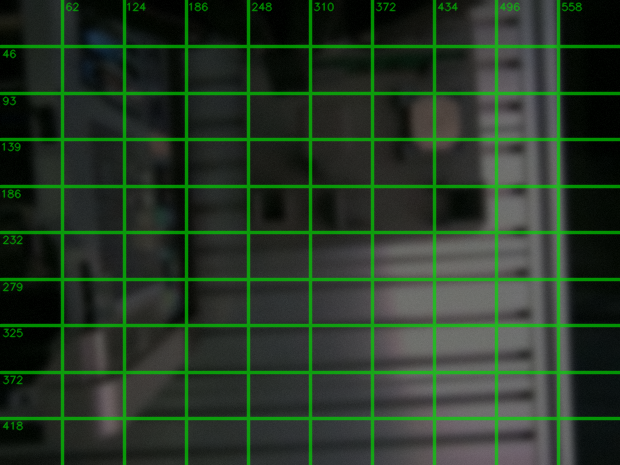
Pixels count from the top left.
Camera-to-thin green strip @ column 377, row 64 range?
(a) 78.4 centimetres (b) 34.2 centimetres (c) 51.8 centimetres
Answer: (b) 34.2 centimetres
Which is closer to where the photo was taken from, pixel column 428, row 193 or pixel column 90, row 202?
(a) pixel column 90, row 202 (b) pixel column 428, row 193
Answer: (a) pixel column 90, row 202
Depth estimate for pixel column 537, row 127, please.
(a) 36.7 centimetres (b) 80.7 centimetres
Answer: (a) 36.7 centimetres
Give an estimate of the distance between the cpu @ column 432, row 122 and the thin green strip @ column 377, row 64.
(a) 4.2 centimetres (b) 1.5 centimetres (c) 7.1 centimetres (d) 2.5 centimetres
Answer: (c) 7.1 centimetres
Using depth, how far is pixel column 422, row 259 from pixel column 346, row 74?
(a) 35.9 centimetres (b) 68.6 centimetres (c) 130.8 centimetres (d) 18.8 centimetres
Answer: (d) 18.8 centimetres
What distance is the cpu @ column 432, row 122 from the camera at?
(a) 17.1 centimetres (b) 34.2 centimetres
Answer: (b) 34.2 centimetres
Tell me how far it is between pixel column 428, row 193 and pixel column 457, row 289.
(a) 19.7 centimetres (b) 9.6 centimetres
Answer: (b) 9.6 centimetres
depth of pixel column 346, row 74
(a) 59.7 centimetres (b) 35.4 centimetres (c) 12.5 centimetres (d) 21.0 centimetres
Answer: (b) 35.4 centimetres
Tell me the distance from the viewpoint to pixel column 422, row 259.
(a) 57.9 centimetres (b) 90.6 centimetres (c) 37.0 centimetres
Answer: (c) 37.0 centimetres
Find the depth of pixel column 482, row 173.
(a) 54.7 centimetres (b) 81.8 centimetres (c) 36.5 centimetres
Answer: (c) 36.5 centimetres
